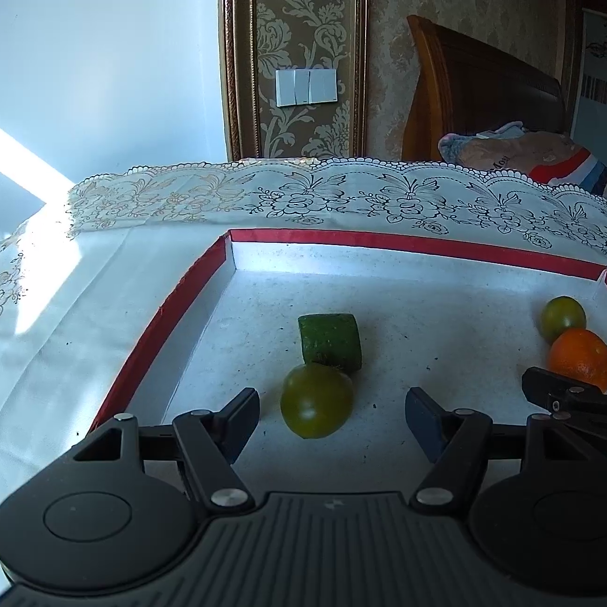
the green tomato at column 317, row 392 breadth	3.1 cm.
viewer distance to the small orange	15.6 cm.
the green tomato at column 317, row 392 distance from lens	14.4 cm.
